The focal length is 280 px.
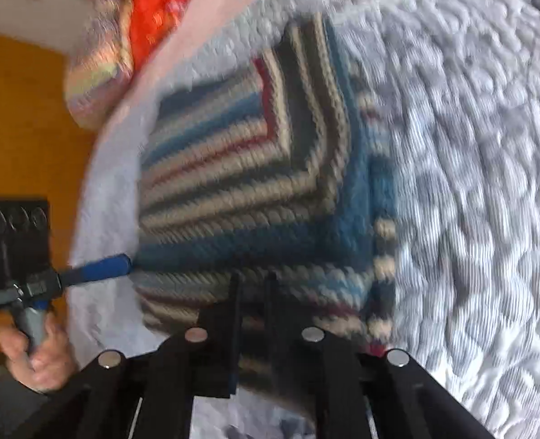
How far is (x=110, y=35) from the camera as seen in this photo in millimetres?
527

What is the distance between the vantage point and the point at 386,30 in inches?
6.96

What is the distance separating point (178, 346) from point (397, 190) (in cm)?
14.9

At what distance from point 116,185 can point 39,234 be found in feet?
1.338

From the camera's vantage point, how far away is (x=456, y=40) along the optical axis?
135 mm

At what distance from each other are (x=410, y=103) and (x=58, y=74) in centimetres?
268.4

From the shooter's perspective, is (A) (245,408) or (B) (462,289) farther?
(A) (245,408)

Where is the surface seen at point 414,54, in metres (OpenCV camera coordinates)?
(0.110, -0.121, 0.159)

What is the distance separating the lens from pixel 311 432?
15.9 centimetres

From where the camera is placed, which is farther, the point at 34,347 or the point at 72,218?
the point at 72,218

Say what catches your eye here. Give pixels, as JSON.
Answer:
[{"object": "sweater", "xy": [250, 199]}]

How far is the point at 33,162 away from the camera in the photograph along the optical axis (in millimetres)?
1498

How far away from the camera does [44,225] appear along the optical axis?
0.211 meters

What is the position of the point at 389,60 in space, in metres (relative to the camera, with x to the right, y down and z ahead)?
(0.094, -0.121, 0.174)

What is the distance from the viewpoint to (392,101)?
0.170m

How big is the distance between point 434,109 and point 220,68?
30.3 cm

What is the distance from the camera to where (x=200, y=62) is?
402 mm

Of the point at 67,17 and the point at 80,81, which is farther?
the point at 67,17
